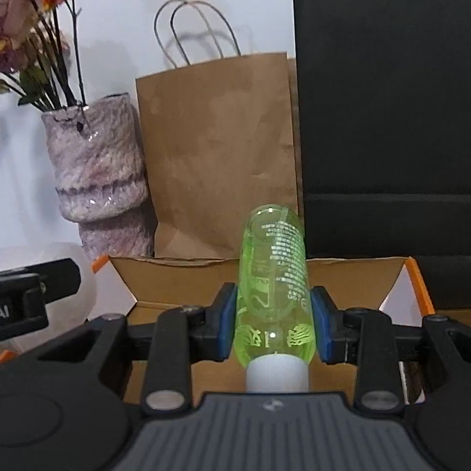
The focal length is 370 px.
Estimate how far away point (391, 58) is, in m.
0.292
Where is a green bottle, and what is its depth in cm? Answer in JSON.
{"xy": [274, 325], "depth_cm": 11.2}
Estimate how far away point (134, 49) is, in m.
0.454
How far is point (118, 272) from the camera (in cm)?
39.0
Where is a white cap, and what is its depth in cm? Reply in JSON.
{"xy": [274, 372], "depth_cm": 9.8}
